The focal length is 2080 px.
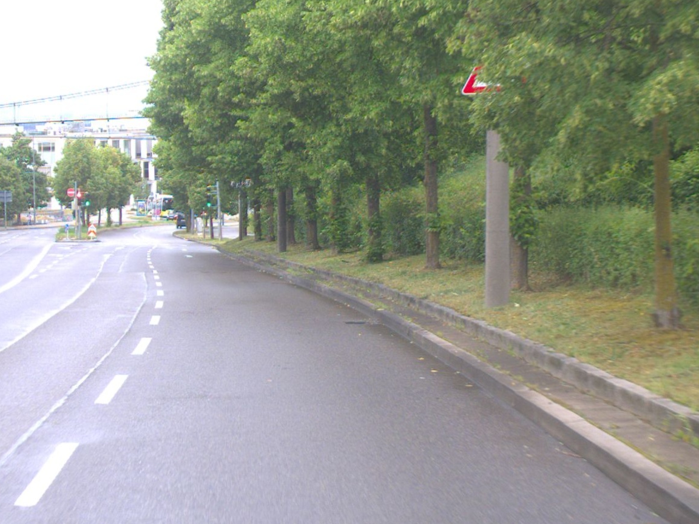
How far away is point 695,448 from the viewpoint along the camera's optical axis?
12.4m

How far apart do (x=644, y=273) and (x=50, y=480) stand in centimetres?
1296

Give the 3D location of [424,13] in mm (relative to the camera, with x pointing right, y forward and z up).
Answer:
(925, 25657, 3045)

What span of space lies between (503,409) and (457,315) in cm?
1014

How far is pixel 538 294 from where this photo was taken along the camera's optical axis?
2735 cm

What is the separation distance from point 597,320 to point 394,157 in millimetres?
23284

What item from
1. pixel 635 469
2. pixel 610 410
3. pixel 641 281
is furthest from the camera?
pixel 641 281

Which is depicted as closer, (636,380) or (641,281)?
(636,380)

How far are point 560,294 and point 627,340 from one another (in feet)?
27.5

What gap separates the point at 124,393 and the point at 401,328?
11003 millimetres

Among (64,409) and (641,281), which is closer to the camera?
(64,409)

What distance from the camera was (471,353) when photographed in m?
21.4

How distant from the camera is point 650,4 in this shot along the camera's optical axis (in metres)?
16.4

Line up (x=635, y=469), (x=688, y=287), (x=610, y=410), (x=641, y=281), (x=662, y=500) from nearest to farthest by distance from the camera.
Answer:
(x=662, y=500) < (x=635, y=469) < (x=610, y=410) < (x=688, y=287) < (x=641, y=281)

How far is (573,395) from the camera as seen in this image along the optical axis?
53.2 ft

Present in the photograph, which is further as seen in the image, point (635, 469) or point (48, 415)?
point (48, 415)

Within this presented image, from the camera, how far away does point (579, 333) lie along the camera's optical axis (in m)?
20.2

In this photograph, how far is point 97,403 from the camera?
16974 mm

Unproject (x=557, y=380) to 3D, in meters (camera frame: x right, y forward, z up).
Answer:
(1.75, 17.58, -0.99)

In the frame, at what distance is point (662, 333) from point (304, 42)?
61.3 feet

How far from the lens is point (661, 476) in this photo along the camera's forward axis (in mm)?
11406

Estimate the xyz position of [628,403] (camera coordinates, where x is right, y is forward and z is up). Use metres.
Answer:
(1.95, 14.70, -0.99)

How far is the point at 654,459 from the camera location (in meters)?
12.0
